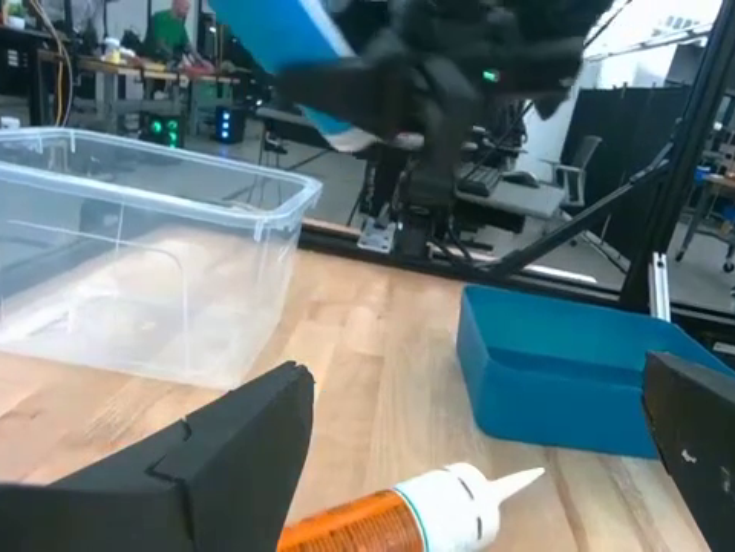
Query: What sideways direction in this view does the orange tube at 368,526 need to be moved for it to be in line with the gripper? Answer in JSON.
Result: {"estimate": "right"}
Query: On which side of the blue tube at 287,29 do the gripper's jaws appear in the photo, left or right? Answer in JSON.
Result: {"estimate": "right"}
Query: Picture the gripper moving 100 mm forward the way it points: would its fingertips end up short of the blue tube at 287,29? Answer in JSON.
Result: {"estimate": true}
